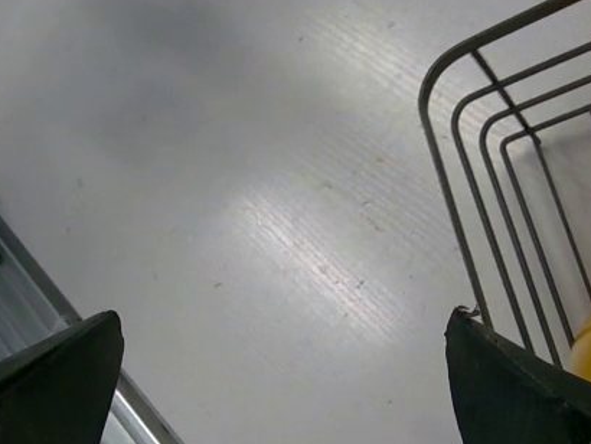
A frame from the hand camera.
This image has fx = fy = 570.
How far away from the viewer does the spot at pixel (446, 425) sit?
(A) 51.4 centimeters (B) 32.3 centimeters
B
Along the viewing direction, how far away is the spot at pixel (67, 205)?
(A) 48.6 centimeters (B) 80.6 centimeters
A
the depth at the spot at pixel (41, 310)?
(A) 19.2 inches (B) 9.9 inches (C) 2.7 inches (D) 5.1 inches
A
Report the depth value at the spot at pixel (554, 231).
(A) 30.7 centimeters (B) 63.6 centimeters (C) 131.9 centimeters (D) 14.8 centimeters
A
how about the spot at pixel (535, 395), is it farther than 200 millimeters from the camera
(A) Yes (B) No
B
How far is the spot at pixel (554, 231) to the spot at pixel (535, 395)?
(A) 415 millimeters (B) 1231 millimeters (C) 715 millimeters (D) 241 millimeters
D
